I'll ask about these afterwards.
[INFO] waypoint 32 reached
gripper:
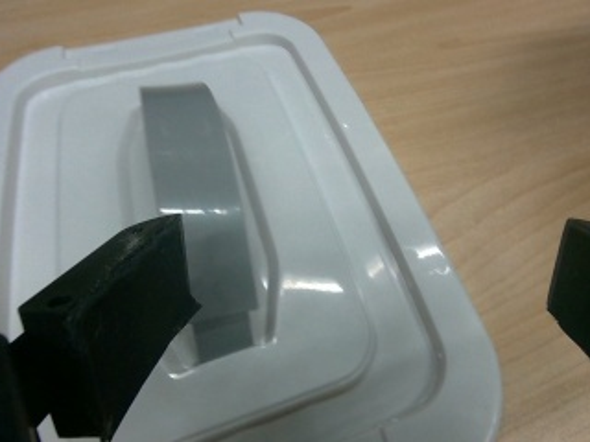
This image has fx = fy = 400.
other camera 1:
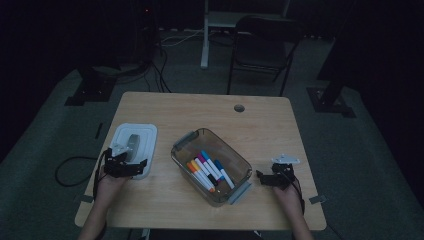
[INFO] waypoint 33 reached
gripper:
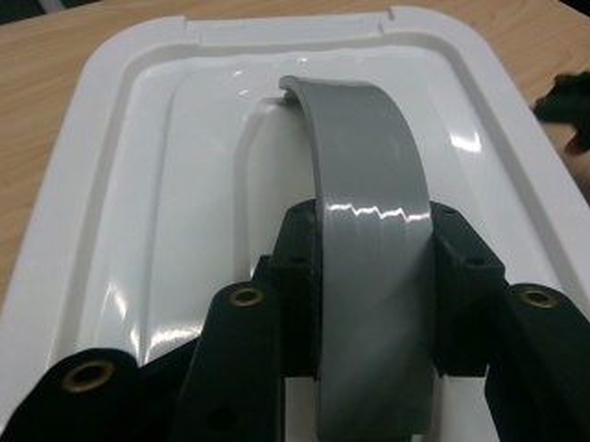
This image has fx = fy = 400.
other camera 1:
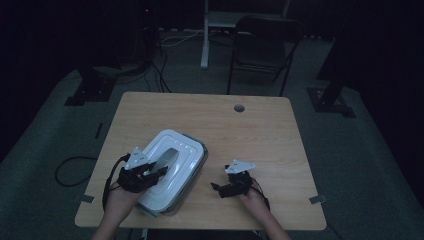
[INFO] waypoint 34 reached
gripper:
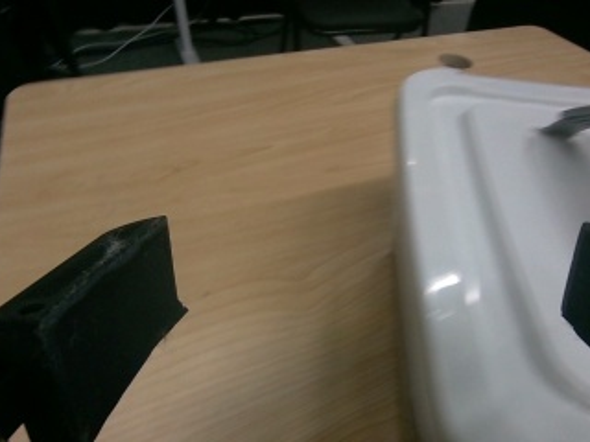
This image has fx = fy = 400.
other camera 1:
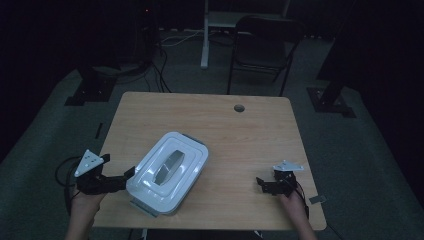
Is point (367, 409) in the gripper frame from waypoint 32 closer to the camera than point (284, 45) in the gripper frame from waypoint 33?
Yep.
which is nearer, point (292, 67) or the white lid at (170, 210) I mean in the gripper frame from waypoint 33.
The white lid at (170, 210).
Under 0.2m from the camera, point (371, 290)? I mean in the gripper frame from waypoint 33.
Yep.
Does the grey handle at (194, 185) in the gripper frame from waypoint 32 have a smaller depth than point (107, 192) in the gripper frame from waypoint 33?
Yep.
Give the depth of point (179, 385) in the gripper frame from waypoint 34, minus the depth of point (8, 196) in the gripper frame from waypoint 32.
0.066m.
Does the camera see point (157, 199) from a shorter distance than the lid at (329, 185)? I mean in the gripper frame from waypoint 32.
Yep.
